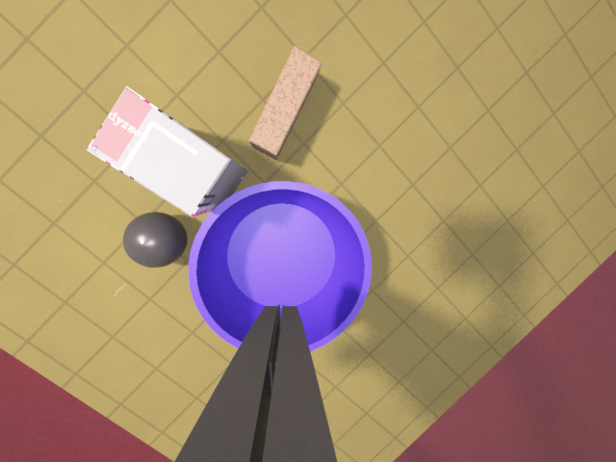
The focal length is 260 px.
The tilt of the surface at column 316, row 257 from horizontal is 0°.
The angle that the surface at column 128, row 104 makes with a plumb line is 90°.
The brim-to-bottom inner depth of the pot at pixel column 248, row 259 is 4 centimeters.
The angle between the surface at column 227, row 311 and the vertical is 12°.
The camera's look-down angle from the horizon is 79°.
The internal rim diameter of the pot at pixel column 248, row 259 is 10 centimeters.
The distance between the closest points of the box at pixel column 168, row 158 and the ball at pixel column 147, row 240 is 2 centimeters.
